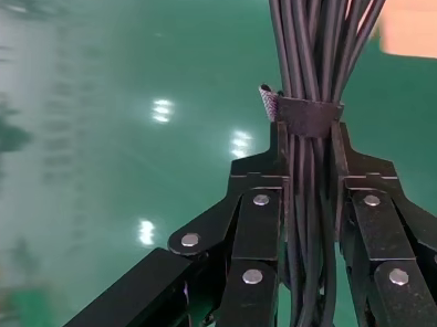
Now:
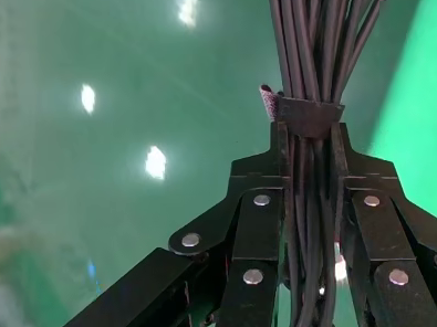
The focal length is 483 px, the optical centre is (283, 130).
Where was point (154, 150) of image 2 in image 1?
hidden
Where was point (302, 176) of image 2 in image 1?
moved
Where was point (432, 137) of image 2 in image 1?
out of view
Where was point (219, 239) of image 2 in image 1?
on the gripper
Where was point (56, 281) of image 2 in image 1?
out of view
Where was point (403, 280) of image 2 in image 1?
on the gripper
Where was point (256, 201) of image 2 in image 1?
on the gripper
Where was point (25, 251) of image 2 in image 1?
out of view
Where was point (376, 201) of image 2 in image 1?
on the gripper
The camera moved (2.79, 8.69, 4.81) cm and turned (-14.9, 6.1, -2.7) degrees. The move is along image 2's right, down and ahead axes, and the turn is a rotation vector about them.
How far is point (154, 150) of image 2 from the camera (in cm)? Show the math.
Same point in image 1: hidden, so can't triangulate
Depth ~ 75.9 cm
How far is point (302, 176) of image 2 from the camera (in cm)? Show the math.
Same point in image 1: it moved, so can't triangulate
Depth ~ 15.9 cm
